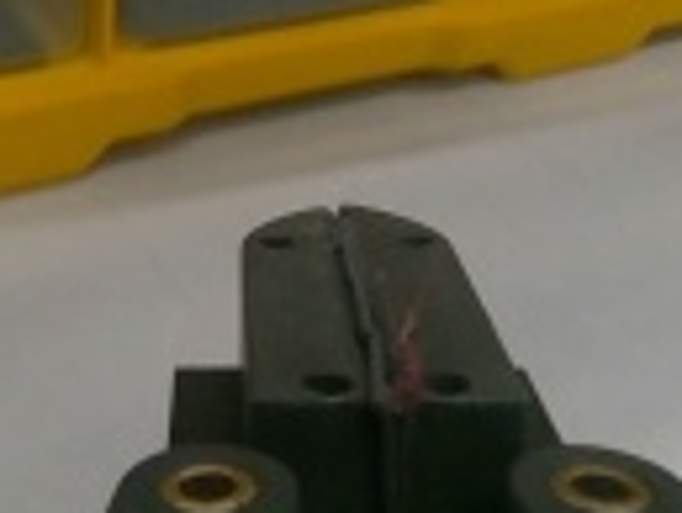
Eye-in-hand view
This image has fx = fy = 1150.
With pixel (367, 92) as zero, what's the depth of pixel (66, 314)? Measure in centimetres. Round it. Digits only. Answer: -10
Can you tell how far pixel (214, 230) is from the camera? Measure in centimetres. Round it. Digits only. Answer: 27
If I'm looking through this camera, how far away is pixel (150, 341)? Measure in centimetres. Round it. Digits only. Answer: 24
